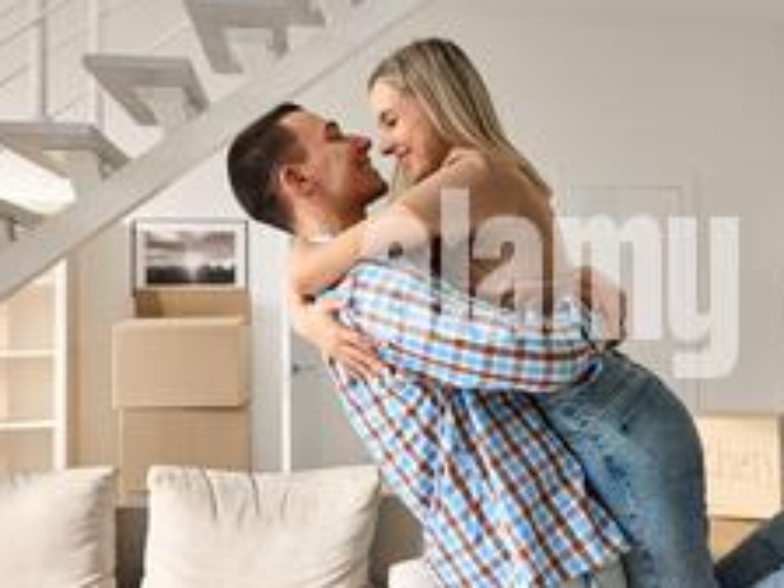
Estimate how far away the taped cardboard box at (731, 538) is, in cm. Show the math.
Edges: (709, 524), (760, 524)
Physical size: about 17.8 cm
Size in the image = 760 - 709 = 51 px
Focal length: about 1060 px
Distance = focal length * physical size / size in the image = 1060 * 17.8 / 51 = 370.0 cm
